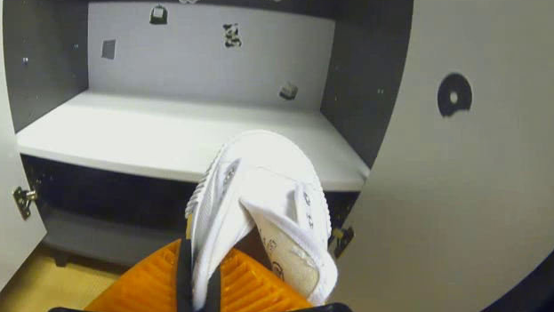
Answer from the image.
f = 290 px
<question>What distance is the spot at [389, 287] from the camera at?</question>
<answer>25.5 centimetres</answer>
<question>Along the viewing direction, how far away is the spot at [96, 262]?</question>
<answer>45.7 centimetres</answer>
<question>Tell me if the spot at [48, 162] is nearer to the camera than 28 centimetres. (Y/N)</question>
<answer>N</answer>
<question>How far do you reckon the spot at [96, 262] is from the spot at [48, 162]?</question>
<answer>26.3 centimetres</answer>
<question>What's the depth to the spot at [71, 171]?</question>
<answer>45.2 centimetres</answer>
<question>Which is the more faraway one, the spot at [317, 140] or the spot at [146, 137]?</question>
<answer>The spot at [317, 140]</answer>
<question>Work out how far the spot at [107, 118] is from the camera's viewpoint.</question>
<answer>37.0 centimetres</answer>
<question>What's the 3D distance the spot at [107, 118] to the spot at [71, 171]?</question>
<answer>19.5 centimetres</answer>
